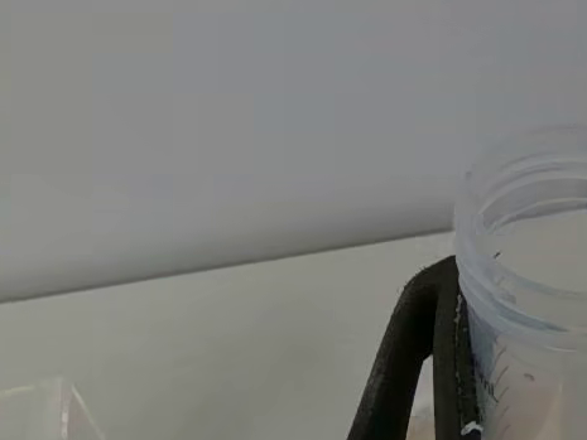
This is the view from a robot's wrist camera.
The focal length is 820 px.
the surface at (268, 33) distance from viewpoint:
274 mm.
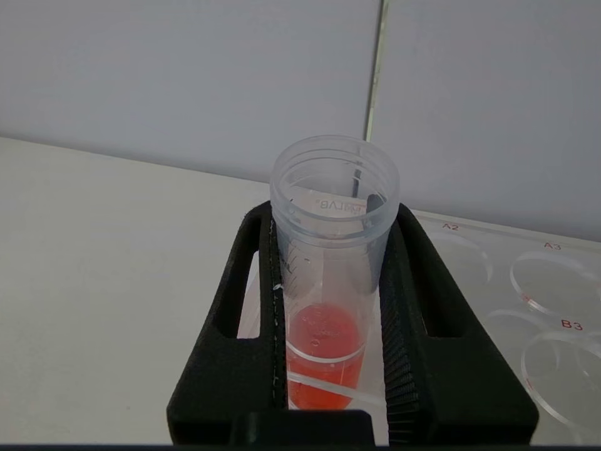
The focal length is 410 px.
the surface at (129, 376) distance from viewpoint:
186 mm.
